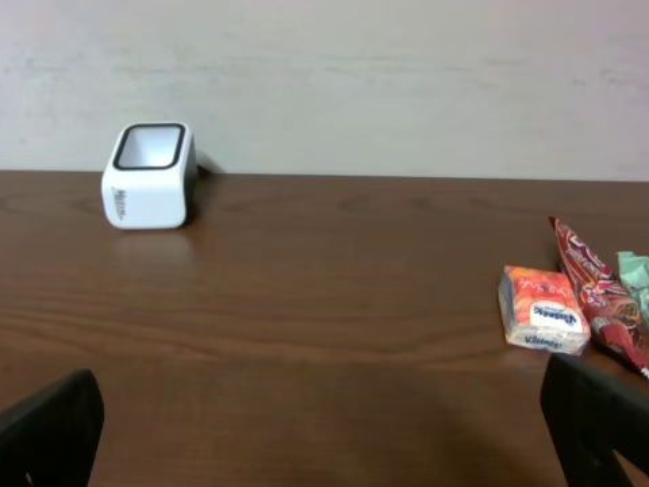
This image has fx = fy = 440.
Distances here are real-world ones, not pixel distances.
From the spot at pixel (179, 69) to the spot at pixel (215, 92) it is 0.053 metres.
The estimated distance from the spot at pixel (419, 309) to the spot at pixel (345, 114) is 0.306 metres.
The depth of the spot at pixel (57, 260) is 0.430 metres.
The depth of the spot at pixel (419, 309) is 0.375 metres.
The range from the camera to the spot at pixel (357, 409) is 0.288 metres.
The z-distance from the camera to the spot at pixel (179, 69) is 0.553 metres.
The distance from the camera to the spot at pixel (203, 79) is 0.558 metres.
